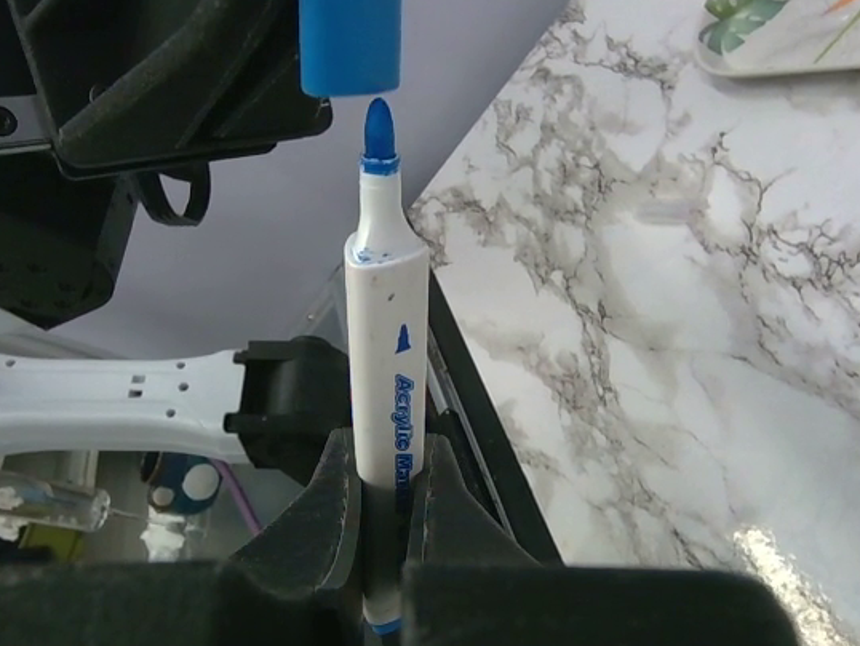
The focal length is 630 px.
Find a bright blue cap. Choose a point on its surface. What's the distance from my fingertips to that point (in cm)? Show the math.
Where the fingertips would meet: pixel (398, 449), depth ≈ 14.9 cm
Bright blue cap: pixel (349, 34), depth ≈ 7.1 cm
Forward = object depth - fingertip depth = 7.1 - 14.9 = -7.8 cm
Right of the fingertips ≈ -0.2 cm
Down from the fingertips ≈ -5.7 cm
Distance = √(forward² + right² + down²) = √((-7.8)² + (-0.2)² + (-5.7)²) = 9.7 cm
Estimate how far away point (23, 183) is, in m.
0.219
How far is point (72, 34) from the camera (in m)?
0.113
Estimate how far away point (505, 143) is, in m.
0.538
